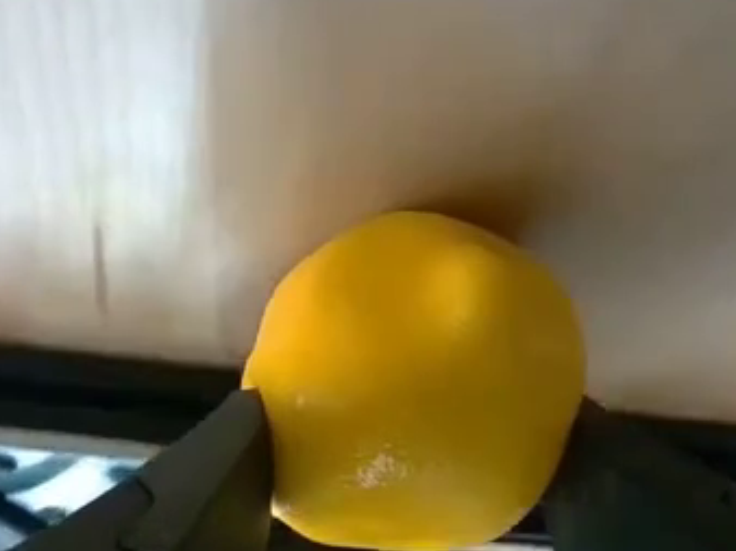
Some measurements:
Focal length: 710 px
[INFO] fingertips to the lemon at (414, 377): 24 mm.
